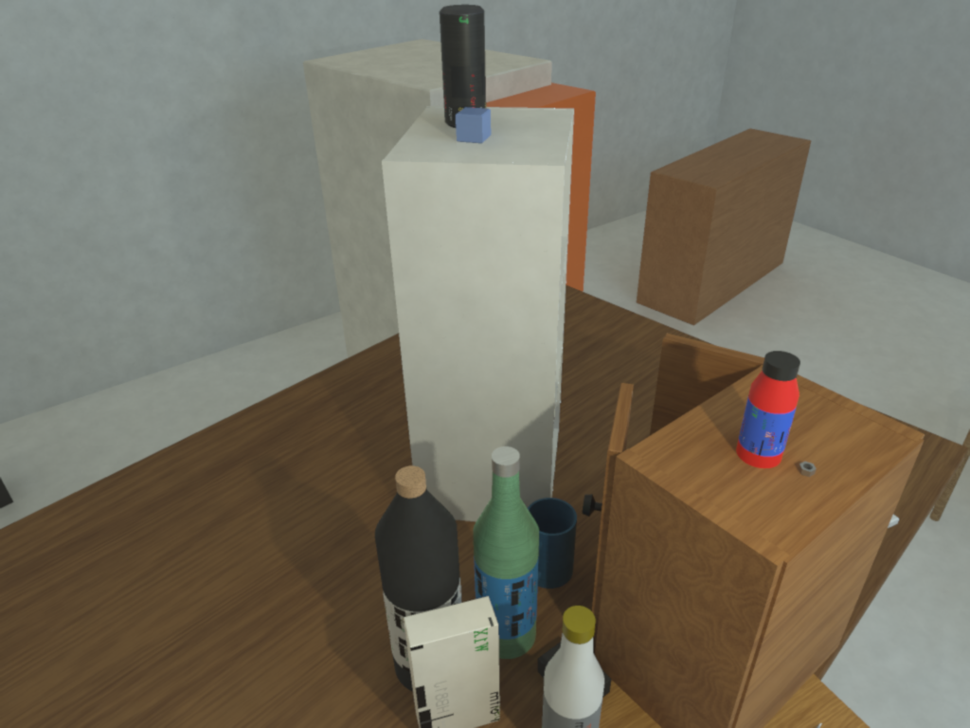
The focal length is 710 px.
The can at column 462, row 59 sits 33.1 inches from the camera.
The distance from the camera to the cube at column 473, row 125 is 32.6 inches.
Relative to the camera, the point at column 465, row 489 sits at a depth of 41.4 inches.
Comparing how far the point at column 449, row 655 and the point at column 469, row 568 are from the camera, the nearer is the point at column 449, row 655.
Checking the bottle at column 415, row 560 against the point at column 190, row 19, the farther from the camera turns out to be the point at column 190, row 19.
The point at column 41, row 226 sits 100.9 inches from the camera.
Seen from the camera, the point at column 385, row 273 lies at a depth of 91.1 inches.
